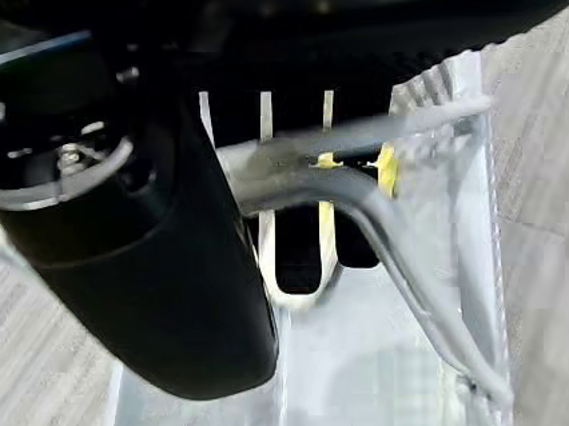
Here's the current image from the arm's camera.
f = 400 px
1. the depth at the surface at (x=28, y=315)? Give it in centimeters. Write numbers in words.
seventy-nine centimetres
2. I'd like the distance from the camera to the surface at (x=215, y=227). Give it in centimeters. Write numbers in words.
seven centimetres
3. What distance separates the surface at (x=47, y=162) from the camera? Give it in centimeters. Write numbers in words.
six centimetres
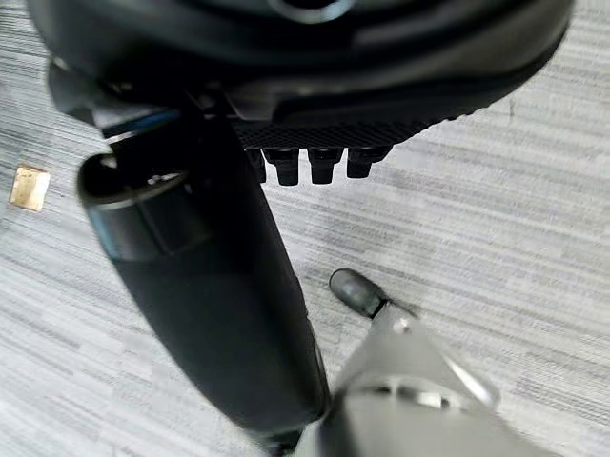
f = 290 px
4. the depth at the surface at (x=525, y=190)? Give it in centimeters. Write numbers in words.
fifty-three centimetres
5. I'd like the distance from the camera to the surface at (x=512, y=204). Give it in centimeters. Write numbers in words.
fifty-three centimetres
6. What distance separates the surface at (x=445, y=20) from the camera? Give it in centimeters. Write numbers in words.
four centimetres
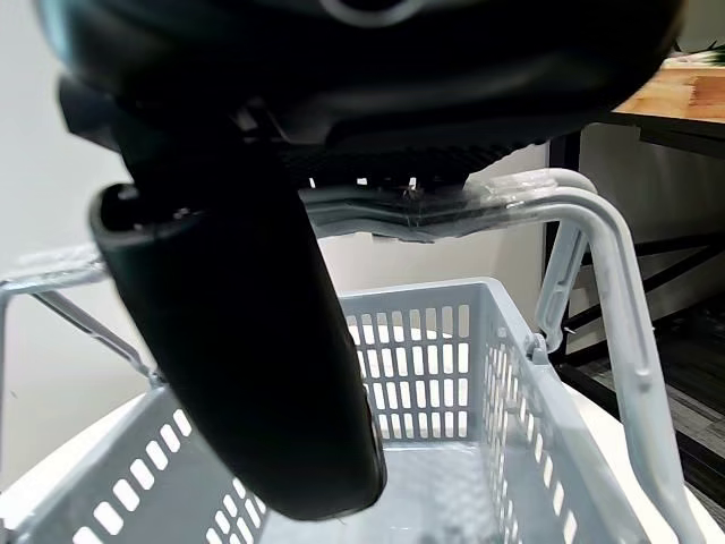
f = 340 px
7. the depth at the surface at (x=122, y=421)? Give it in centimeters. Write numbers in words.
twenty-two centimetres
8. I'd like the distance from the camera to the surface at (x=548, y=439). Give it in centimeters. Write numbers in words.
sixteen centimetres
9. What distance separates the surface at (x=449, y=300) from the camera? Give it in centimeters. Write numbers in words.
thirty-one centimetres
